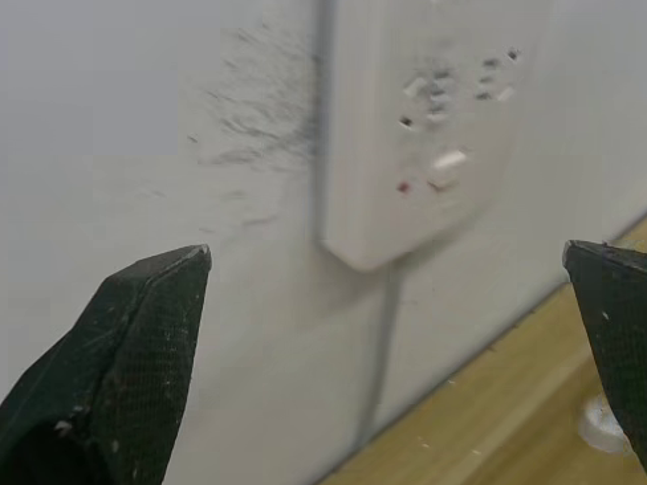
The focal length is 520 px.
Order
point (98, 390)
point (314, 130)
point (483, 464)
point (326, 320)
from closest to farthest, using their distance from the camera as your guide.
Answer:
point (98, 390), point (314, 130), point (326, 320), point (483, 464)

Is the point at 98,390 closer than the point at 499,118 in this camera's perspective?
Yes

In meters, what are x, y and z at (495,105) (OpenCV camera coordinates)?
(0.068, -0.055, 0.204)

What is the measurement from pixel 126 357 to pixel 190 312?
0.025 meters

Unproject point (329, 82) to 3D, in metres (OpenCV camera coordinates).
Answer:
(0.002, -0.053, 0.171)

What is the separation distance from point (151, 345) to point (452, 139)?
15.1cm

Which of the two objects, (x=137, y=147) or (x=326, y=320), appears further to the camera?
(x=326, y=320)

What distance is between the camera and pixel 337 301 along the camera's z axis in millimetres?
246

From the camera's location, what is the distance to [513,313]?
0.433m

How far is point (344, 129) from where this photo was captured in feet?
0.565

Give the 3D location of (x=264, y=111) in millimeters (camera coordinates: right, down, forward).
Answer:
(-19, -42, 167)

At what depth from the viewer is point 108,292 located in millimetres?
77

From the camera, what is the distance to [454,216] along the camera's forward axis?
22.5cm

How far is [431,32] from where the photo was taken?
6.31 inches

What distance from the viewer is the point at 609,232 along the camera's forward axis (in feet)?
1.651

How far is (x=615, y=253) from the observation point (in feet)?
0.290

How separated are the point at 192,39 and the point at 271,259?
0.087 metres

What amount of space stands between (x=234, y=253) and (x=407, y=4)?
0.100m

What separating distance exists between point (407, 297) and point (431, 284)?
22mm

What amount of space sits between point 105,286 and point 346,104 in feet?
0.359

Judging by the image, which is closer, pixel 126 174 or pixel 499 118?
pixel 126 174

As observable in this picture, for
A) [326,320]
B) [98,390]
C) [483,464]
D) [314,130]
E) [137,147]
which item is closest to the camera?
[98,390]

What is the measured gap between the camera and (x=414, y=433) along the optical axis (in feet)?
1.143
